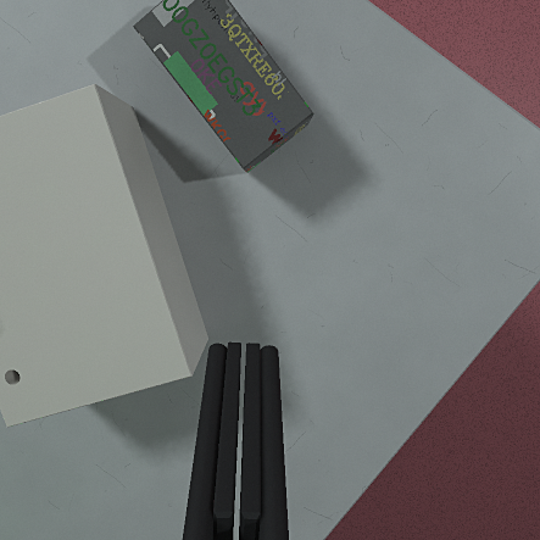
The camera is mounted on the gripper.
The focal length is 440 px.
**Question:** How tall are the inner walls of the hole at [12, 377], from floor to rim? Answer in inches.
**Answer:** 0.4

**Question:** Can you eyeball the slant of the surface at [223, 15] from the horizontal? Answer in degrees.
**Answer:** 0

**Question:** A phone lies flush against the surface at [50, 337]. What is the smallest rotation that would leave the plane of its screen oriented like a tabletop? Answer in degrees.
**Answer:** 0

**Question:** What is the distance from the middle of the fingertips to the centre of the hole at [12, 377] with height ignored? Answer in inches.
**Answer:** 5.1

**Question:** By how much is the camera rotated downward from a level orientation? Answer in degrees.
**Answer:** 80

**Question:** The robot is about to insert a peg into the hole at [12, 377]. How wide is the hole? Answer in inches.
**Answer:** 0.3

